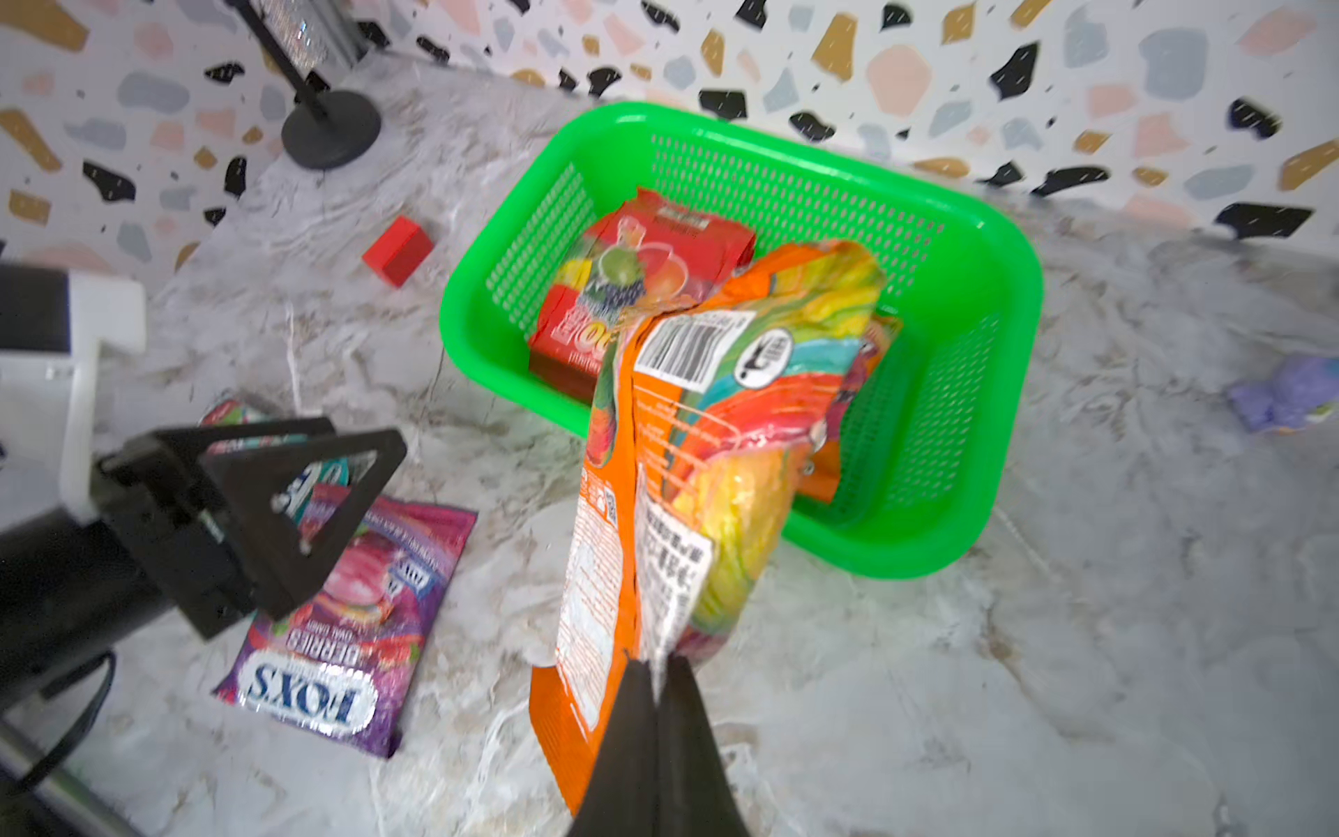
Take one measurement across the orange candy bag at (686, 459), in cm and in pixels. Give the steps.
Actual span: about 16.8 cm
Endpoints: (553, 770), (776, 251)
Apparent span = sqrt((776 - 553)^2 + (770 - 251)^2) = 565 px
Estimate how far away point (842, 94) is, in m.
0.46
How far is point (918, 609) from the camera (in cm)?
32.8
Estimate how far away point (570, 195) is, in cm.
40.4
